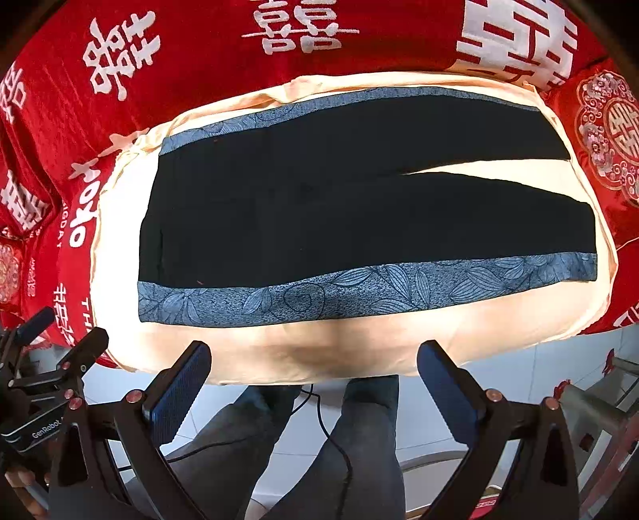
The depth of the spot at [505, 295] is 257 mm.
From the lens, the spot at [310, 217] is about 306 mm away.
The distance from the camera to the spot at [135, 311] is 354 mm.
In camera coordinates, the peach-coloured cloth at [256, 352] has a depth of 343 mm.
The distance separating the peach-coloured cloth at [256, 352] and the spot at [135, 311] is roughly 242 mm.
